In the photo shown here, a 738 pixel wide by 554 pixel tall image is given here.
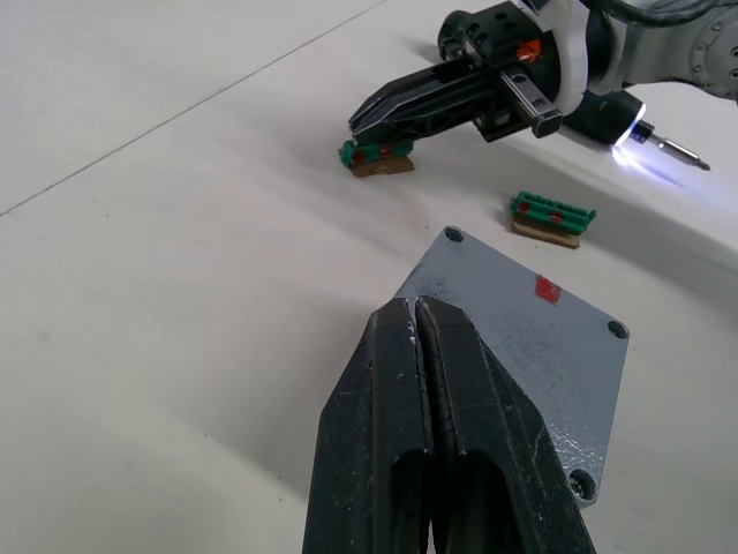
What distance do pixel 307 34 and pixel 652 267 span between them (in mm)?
292

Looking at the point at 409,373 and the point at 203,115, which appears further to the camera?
the point at 203,115

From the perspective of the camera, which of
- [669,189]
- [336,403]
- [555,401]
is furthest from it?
[669,189]

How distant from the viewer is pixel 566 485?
0.06m

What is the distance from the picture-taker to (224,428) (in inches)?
5.80

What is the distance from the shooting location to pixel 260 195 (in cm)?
22.5

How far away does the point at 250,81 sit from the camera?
28.3cm

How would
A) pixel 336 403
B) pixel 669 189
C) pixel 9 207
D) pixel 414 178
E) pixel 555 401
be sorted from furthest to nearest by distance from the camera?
pixel 669 189, pixel 414 178, pixel 9 207, pixel 555 401, pixel 336 403

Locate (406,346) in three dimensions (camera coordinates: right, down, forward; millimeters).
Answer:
(6, 11, 74)

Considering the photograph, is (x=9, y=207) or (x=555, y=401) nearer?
(x=555, y=401)

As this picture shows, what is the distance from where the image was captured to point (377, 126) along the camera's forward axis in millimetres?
240

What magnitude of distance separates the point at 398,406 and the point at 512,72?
21.4cm

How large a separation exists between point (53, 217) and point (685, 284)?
32.9cm

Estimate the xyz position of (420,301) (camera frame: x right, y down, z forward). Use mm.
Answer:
(10, 5, 96)

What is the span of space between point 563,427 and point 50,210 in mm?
213

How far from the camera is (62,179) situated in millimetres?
205

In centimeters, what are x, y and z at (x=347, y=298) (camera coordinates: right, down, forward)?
(-1.0, 1.0, 19.7)

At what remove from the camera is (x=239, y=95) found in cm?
27.2

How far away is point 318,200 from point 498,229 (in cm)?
9.8

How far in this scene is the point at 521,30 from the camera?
9.03 inches

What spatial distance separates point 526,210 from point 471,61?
3.31 inches

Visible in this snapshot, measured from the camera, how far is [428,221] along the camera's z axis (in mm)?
237
